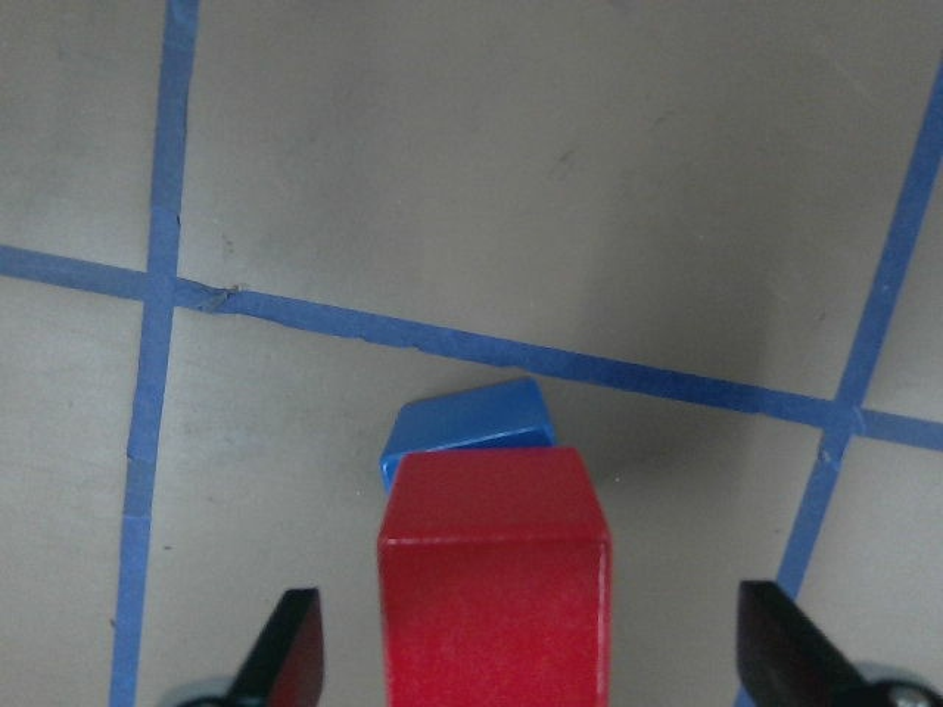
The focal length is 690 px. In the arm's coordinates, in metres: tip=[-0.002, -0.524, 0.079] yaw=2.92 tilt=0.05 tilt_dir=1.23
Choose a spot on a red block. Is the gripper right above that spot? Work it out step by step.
Red block: at (495, 545)
Going straight down, the gripper lands at: (524, 600)
Gap right in the image ≈ -0.007 m
Gap up in the image ≈ 0.020 m
Image right, in the arm's axes = (cos(yaw), sin(yaw)) = (cos(2.92), sin(2.92)) = (-0.976, 0.220)
Image up, in the arm's axes = (-sin(yaw), cos(yaw)) = (-0.220, -0.976)
Move = gap right · image right + gap up · image up = -0.007 · (-0.976, 0.220) + 0.020 · (-0.220, -0.976) = (0.002, -0.021) m
Goal = tip + move = (-0.002, -0.524) + (0.002, -0.021) = (0.000, -0.545) m
Length of the move = √(0.002² + (-0.021)²) = 0.021 m
Lined up (within 0.02 m)? 0.021 ≥ 0.02, so no
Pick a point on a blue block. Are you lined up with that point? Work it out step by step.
Blue block: at (506, 416)
Going straight down, the gripper lands at: (524, 600)
Gap right in the image ≈ -0.002 m
Gap up in the image ≈ 0.032 m
Image right, in the arm's axes = (cos(yaw), sin(yaw)) = (cos(2.92), sin(2.92)) = (-0.976, 0.220)
Image up, in the arm's axes = (-sin(yaw), cos(yaw)) = (-0.220, -0.976)
Move = gap right · image right + gap up · image up = -0.002 · (-0.976, 0.220) + 0.032 · (-0.220, -0.976) = (-0.005, -0.032) m
Goal = tip + move = (-0.002, -0.524) + (-0.005, -0.032) = (-0.007, -0.556) m
Length of the move = √((-0.005)² + (-0.032)²) = 0.032 m
Lined up (within 0.02 m)? 0.032 ≥ 0.02, so no
